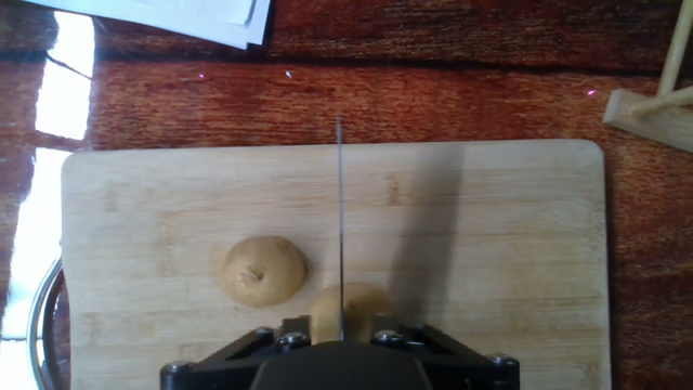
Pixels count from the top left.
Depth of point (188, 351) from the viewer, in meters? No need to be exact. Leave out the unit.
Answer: 0.30
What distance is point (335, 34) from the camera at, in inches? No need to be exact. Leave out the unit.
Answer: 13
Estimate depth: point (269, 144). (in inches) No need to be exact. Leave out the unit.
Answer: 13
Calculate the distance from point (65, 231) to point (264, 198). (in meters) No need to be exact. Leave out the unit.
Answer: 0.12
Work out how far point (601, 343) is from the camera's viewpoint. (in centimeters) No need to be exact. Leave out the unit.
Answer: 30
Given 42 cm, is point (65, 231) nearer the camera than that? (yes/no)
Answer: yes
